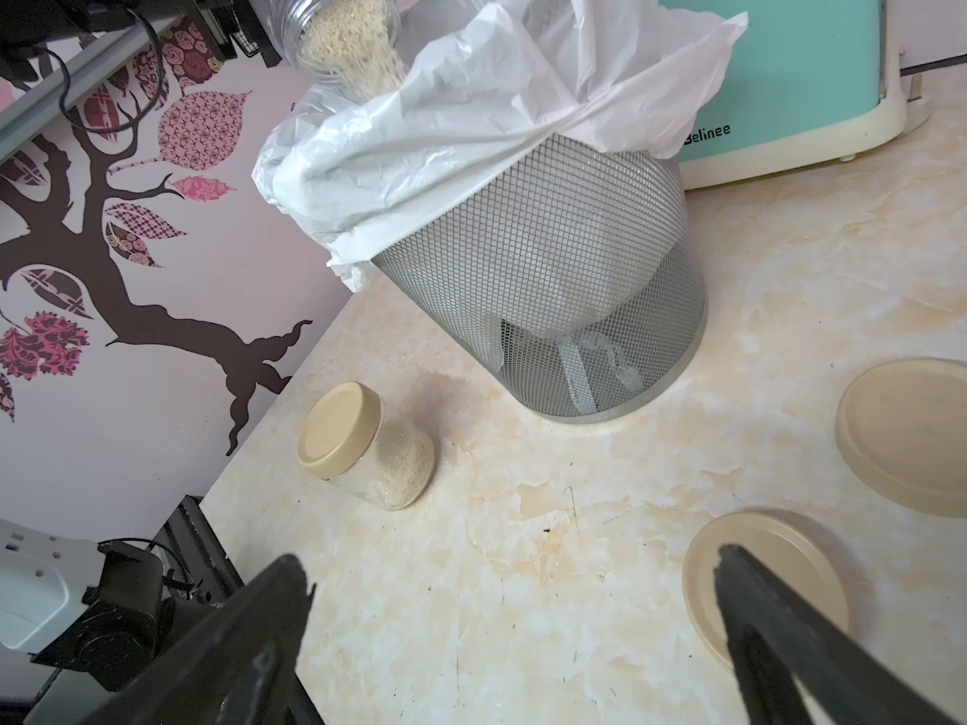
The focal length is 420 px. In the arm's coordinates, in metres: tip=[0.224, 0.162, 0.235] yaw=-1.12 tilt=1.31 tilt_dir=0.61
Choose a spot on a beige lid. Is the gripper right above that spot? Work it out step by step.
Beige lid: at (340, 424)
Where the gripper would land: (717, 711)
Offset right in the picture ≈ -0.239 m
Offset up in the picture ≈ 0.186 m
Picture right, in the arm's axes = (cos(yaw), sin(yaw)) = (cos(-1.12), sin(-1.12)) = (0.436, -0.900)
Picture up, in the arm's axes = (-sin(yaw), cos(yaw)) = (0.900, 0.436)
Move = offset right × picture right + offset up × picture up = -0.239 × (0.436, -0.900) + 0.186 × (0.900, 0.436) = (0.063, 0.296) m
Target = tip + move = (0.224, 0.162) + (0.063, 0.296) = (0.287, 0.458) m
Distance to move = √(0.063² + 0.296²) = 0.303 m
Lined up (within 0.02 m)? 0.303 ≥ 0.02, so no
